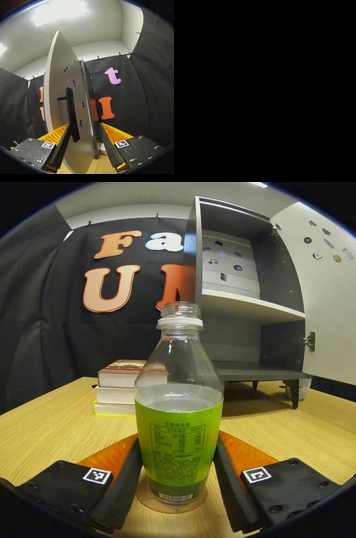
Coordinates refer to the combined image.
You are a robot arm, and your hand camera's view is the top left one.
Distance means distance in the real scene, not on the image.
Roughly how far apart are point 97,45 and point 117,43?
21.13 inches

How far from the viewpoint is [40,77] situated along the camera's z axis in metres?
1.22

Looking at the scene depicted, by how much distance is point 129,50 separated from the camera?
142.6 cm

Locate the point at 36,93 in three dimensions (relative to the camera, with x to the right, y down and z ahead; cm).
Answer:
(-81.0, 11.3, 105.2)

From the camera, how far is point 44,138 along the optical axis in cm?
7.1

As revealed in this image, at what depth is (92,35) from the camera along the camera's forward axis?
4.942 feet

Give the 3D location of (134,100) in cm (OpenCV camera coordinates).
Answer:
(49.1, 15.1, 67.4)

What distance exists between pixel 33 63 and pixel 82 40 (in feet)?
5.25

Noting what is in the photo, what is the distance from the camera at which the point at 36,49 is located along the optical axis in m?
1.55

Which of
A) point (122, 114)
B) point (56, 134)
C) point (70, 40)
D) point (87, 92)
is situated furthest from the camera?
point (70, 40)

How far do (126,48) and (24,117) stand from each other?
100.82 inches

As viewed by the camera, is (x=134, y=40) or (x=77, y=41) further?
(x=77, y=41)

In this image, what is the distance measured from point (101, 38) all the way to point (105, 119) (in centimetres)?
202.8

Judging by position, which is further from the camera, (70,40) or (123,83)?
(70,40)

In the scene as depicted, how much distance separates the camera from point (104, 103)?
0.76 m

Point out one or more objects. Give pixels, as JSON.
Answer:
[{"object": "black handle", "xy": [72, 111]}]

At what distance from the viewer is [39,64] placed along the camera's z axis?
1.75 metres

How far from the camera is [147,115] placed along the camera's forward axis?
1.830ft
